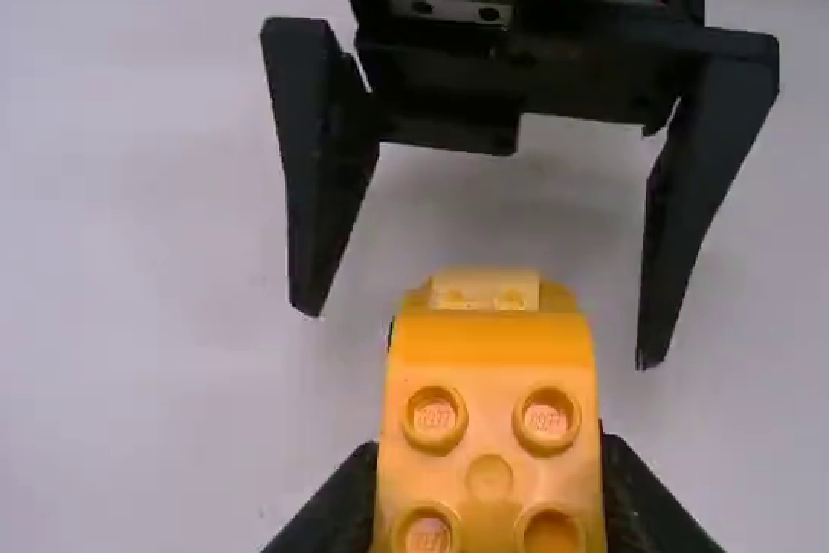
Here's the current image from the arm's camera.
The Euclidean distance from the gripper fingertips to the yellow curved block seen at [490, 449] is 9 mm.
